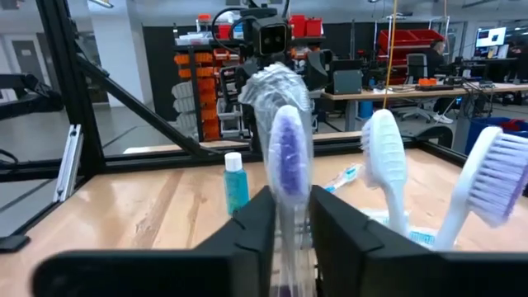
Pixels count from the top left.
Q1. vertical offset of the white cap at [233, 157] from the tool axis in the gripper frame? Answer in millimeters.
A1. 79 down

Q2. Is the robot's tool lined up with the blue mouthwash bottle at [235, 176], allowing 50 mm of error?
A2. No.

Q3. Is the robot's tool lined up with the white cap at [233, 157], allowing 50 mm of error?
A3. No.

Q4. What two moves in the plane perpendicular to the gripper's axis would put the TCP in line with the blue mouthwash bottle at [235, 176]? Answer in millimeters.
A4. 52 left, 104 down

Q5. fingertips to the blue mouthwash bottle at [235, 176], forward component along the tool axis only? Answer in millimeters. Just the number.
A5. 224

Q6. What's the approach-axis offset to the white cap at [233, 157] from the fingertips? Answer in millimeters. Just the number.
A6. 233

